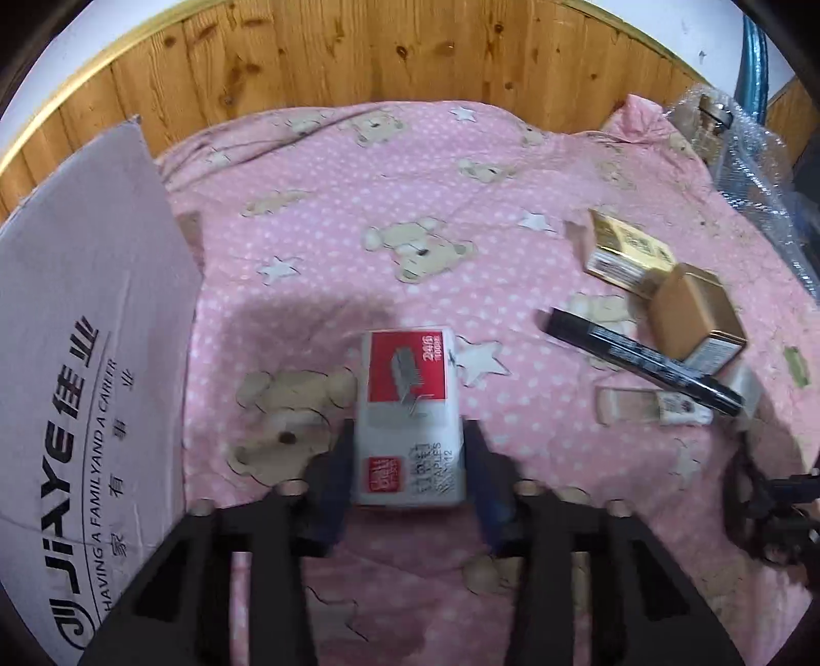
What's the white carton at 408,421's width?
Options: 10.9 inches | 5.6 inches | 2.8 inches | 1.5 inches
1.5 inches
Between the black marker pen and the white carton at 408,421, what's closest to the camera?
Options: the white carton | the black marker pen
the white carton
Depth of the pink bear-print quilt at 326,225 from the viewer?
Options: 7.7 inches | 15.7 inches | 22.5 inches | 11.0 inches
7.7 inches
